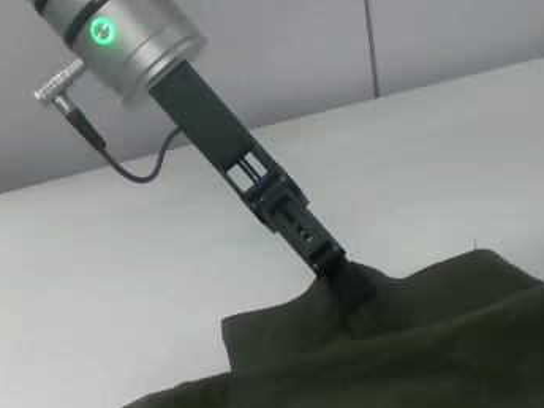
Q: Along the viewing direction, how far away is the surface at (296, 98), in inches?
A: 32.6in
Q: Depth ordering question: the surface at (326, 407) in front of the surface at (65, 179) relative to the camera? Reply YES or NO.
A: YES
Q: Could you estimate how far the surface at (358, 24) is from the camera, in inches?
A: 32.0in
Q: I'm trying to figure out if the surface at (236, 244) or the surface at (35, 171) is closer to the camera. Which?
A: the surface at (236, 244)
Q: Give the depth of the surface at (307, 317) relative to the camera. Answer in inches.
A: 20.8in
